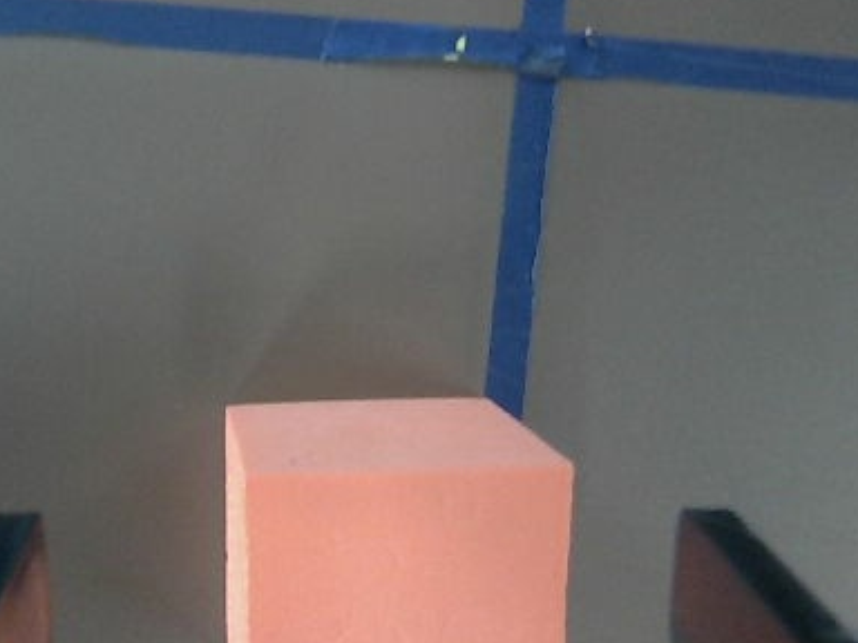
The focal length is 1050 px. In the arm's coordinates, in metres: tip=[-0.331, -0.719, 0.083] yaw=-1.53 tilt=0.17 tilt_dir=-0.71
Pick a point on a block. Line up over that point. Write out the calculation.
Block: pixel (401, 528)
Spot straight below the gripper: (335, 493)
Gap right in the image: about 0.011 m
Gap up in the image: about -0.006 m
Image right, in the arm's axes = (cos(yaw), sin(yaw)) = (cos(-1.53), sin(-1.53)) = (0.041, -0.999)
Image up, in the arm's axes = (-sin(yaw), cos(yaw)) = (0.999, 0.041)
Move = gap right * image right + gap up * image up = 0.011 * (0.041, -0.999) + (-0.006) * (0.999, 0.041) = (-0.006, -0.011) m
Target = tip + move = (-0.331, -0.719) + (-0.006, -0.011) = (-0.337, -0.730) m
Distance to move = sqrt((-0.006)^2 + (-0.011)^2) = 0.013 m
Already lined up (within 0.02 m)? 0.013 < 0.02, so yes
